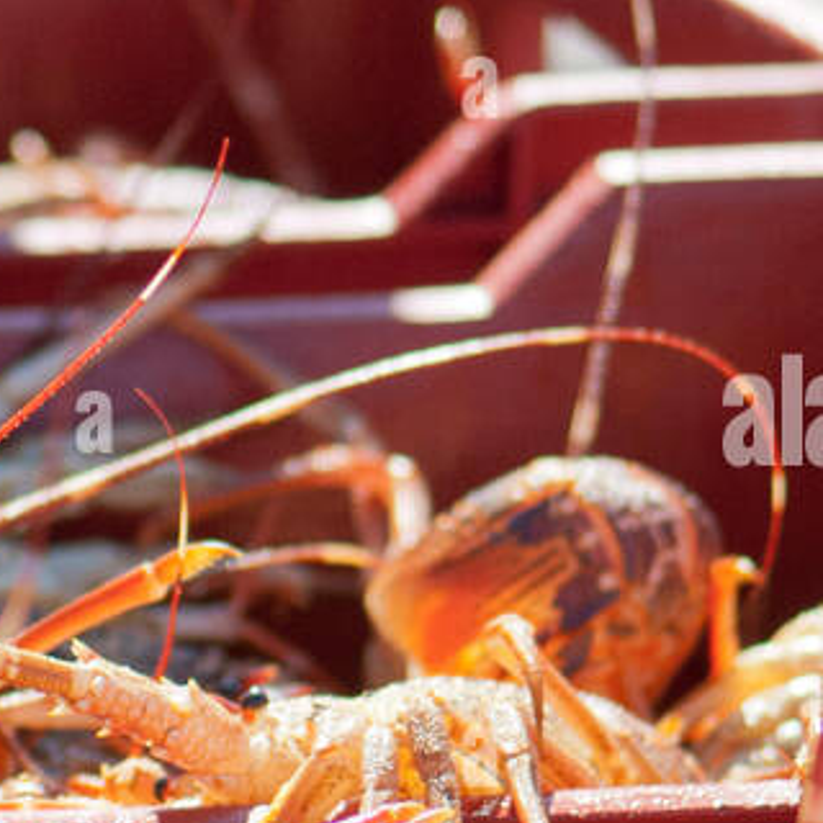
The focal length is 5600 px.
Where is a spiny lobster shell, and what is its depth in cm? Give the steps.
Location: (559, 574)
Edges: (371, 579), (711, 567)
Span in the image = √((711 − 371)² + (579 − 567)²) = 340 px
Actual span ≈ 7.5 cm
Depth = focal length × actual span / span in the image = 5600 × 7.5 / 340 = 123.5 cm
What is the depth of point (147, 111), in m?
1.657
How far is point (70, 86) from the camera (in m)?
1.652
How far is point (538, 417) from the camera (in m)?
1.351
